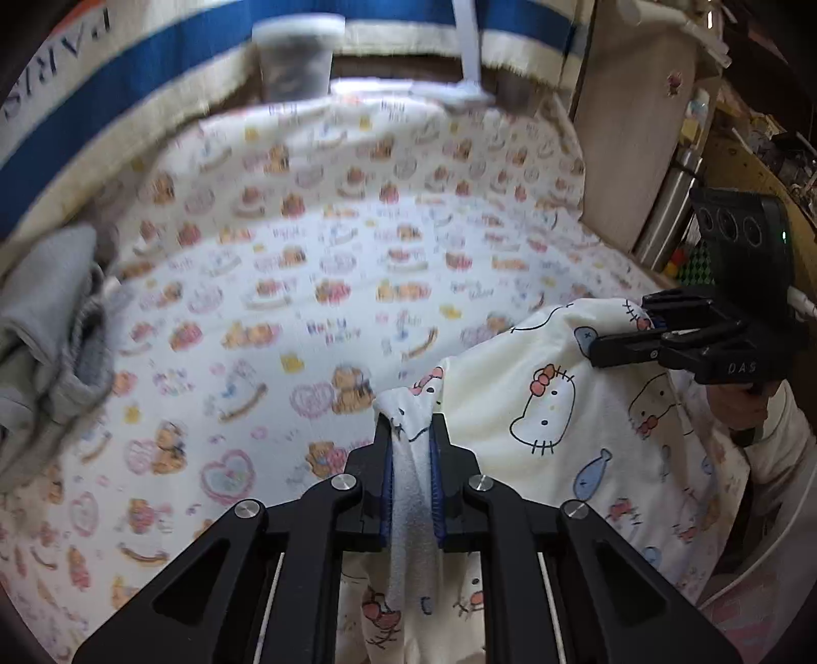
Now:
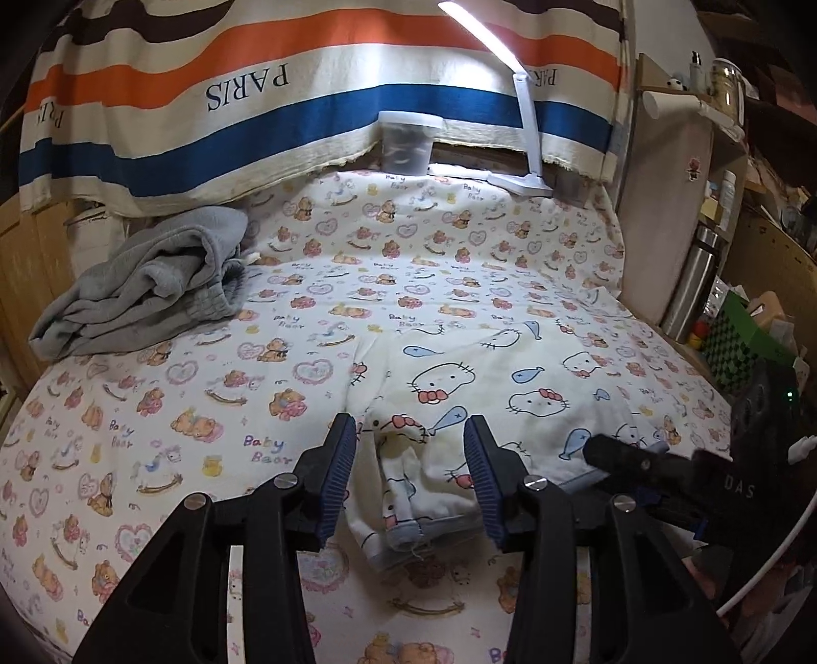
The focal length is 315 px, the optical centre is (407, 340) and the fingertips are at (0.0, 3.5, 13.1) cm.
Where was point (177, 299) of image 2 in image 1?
[33, 419]
